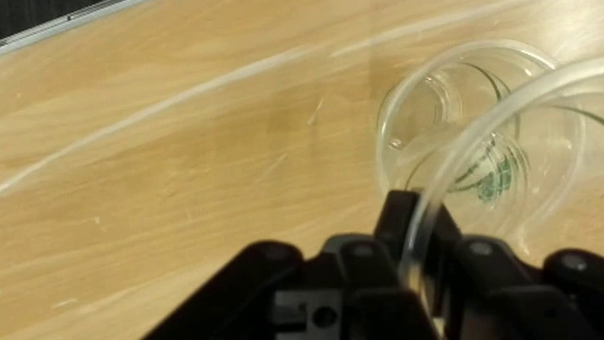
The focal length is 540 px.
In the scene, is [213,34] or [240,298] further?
[213,34]

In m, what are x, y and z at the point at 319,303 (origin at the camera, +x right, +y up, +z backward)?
(0.004, -0.029, -0.116)

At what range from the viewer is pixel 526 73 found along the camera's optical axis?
0.33 m

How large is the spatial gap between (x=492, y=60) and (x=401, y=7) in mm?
63

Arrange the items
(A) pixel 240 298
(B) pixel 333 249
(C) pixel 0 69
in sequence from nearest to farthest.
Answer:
(A) pixel 240 298 < (B) pixel 333 249 < (C) pixel 0 69

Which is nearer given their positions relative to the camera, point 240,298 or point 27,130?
point 240,298

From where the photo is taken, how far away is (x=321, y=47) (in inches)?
12.70

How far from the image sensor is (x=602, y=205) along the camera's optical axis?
352mm

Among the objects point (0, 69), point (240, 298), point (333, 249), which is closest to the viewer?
point (240, 298)

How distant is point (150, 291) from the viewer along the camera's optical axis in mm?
349

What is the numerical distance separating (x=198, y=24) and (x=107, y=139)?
8.6 cm

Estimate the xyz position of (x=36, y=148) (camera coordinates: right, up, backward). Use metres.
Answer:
(-0.156, 0.012, -0.326)

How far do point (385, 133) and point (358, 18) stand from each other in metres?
0.07

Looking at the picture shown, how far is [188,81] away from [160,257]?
0.365 feet

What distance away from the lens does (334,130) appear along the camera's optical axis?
33.3 centimetres

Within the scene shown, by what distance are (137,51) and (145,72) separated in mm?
12

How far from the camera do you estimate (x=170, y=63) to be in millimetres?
320

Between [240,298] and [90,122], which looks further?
[90,122]

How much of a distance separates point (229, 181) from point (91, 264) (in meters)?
0.10

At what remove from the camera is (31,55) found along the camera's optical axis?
1.036 feet

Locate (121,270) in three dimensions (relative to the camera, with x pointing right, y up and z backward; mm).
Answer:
(-114, -64, -344)

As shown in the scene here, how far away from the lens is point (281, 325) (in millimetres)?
117

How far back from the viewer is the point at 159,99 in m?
0.32
